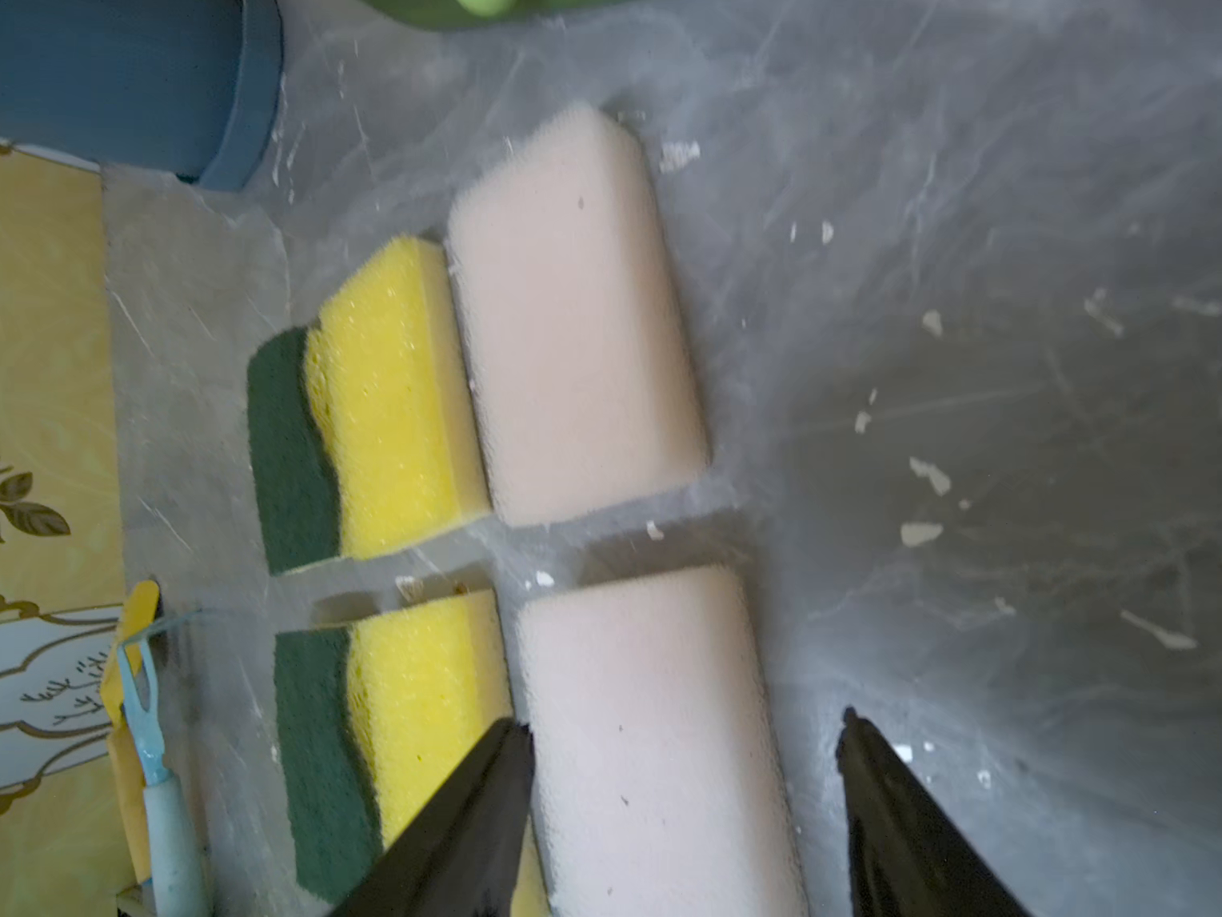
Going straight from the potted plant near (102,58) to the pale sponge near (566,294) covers 31.2 centimeters.
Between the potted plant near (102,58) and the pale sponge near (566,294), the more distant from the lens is the potted plant.
